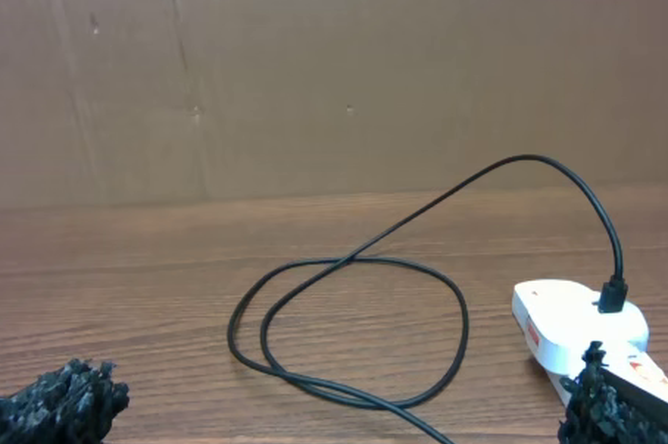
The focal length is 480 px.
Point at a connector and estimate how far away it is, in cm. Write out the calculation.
Location: (614, 294)
Edges: (608, 313), (619, 276)
Apparent size = sqrt((619 - 608)^2 + (313 - 276)^2) = 39 px
Physical size ≈ 2.5 cm
Depth = focal length * physical size / apparent size = 480 * 2.5 / 39 = 30.8 cm
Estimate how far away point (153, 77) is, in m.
0.579
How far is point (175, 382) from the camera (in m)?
0.345
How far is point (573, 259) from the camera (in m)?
0.467
